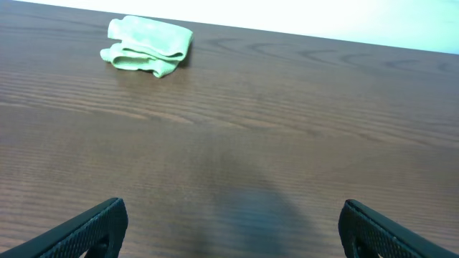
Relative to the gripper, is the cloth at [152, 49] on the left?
yes
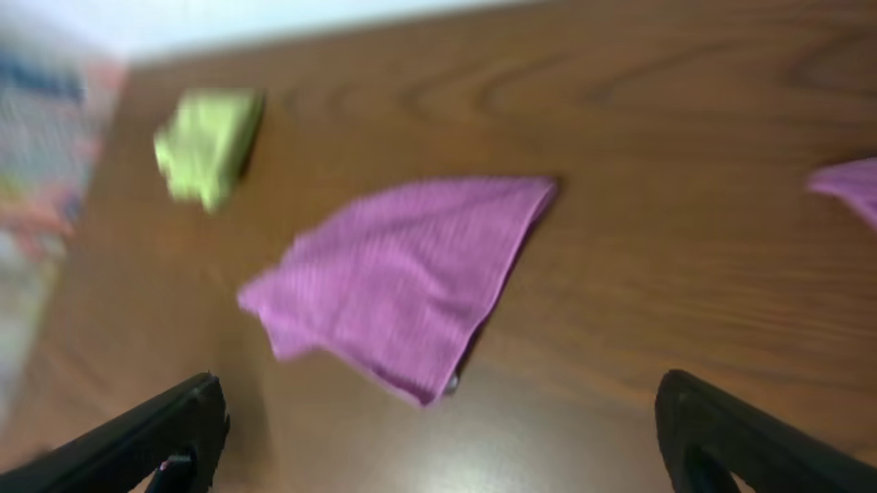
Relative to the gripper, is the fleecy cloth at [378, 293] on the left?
yes
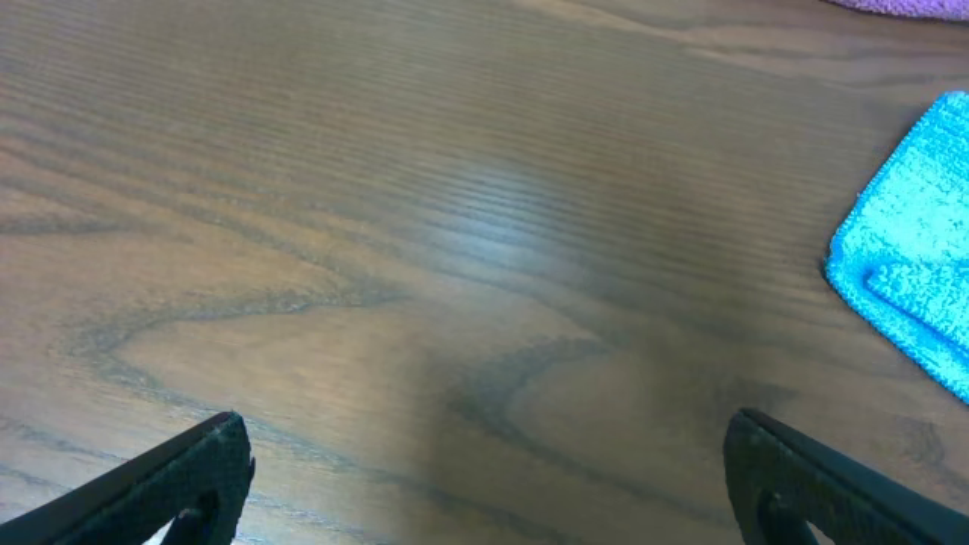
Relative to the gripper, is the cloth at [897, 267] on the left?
no
